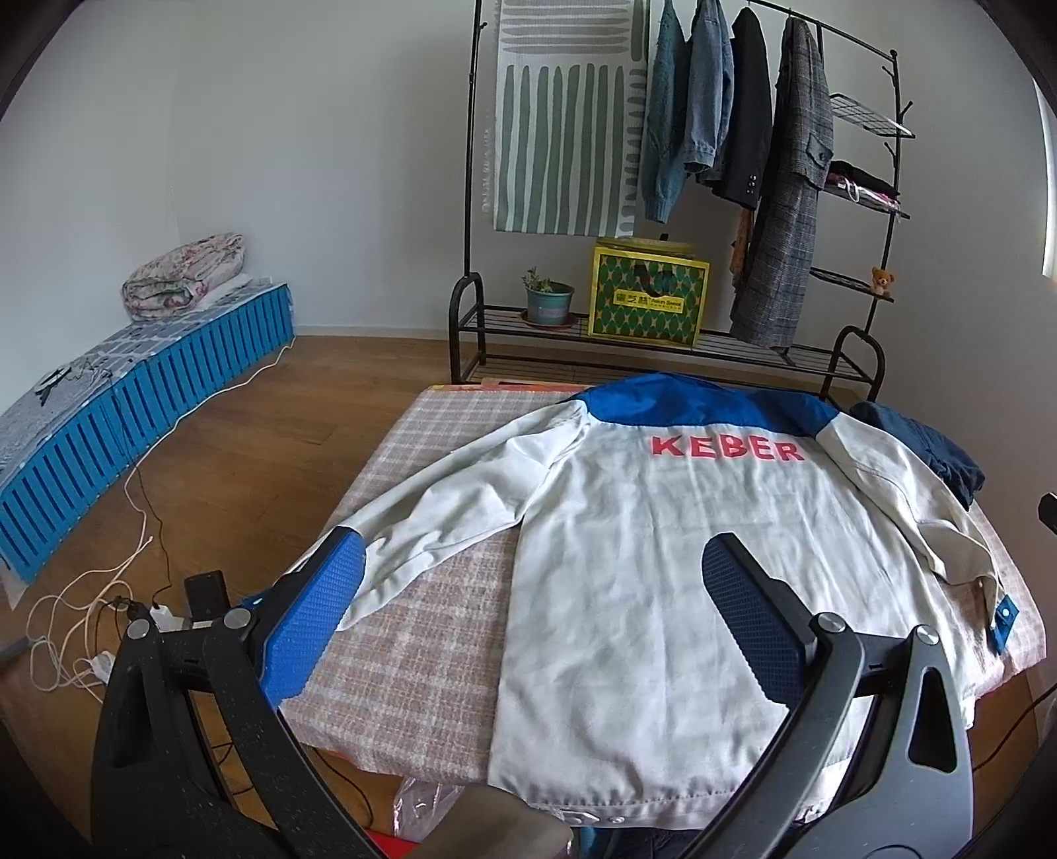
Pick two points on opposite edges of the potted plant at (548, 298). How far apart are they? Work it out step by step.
Physical span: about 14.3 cm
Opposite edges: (526, 294), (570, 302)
Span in pixels = sqrt((570 - 526)^2 + (302 - 294)^2) = 45 px
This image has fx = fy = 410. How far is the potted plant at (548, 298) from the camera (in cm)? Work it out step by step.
Depth = focal length * physical span / span in pixels = 410 * 14.3 / 45 = 130.3 cm
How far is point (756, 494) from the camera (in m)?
0.490
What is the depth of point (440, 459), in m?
0.618
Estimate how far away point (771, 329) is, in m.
1.002
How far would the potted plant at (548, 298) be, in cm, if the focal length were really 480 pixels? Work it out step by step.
Depth = focal length * physical span / span in pixels = 480 * 14.3 / 45 = 152.5 cm
